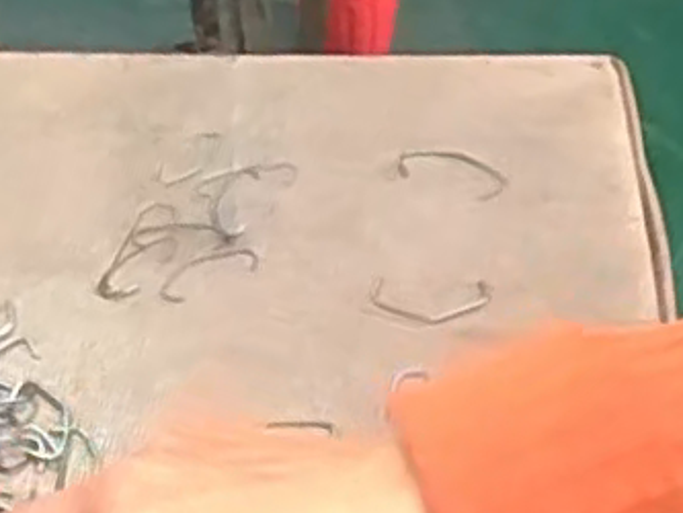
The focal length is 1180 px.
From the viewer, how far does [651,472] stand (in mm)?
265

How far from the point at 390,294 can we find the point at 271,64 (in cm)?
12.6

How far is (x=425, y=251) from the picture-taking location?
1.435 ft

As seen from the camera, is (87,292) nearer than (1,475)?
No

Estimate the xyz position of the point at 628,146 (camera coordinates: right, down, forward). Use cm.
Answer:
(11.0, -4.2, 47.4)

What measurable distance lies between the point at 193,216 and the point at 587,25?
4.603 ft

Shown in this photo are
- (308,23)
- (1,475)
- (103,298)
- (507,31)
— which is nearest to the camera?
(1,475)

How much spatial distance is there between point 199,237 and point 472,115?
123 millimetres

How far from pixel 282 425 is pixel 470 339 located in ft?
0.244

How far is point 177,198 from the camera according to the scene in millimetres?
451

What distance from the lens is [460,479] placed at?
0.262 m

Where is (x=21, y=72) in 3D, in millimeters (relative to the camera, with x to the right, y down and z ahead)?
(-135, -78, 493)

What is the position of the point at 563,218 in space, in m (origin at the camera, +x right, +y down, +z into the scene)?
(0.081, -0.014, 0.451)

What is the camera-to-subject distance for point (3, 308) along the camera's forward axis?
415mm

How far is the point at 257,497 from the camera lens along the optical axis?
0.903ft

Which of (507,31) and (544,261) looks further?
(507,31)

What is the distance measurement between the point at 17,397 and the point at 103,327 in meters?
0.040

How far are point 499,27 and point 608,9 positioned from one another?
0.497ft

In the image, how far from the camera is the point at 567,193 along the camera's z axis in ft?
1.504

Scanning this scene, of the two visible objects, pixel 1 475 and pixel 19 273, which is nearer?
pixel 1 475

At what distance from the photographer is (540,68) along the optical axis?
49.8 cm

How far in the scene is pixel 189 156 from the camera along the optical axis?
46.4 centimetres

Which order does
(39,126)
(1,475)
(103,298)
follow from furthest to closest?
(39,126) > (103,298) > (1,475)
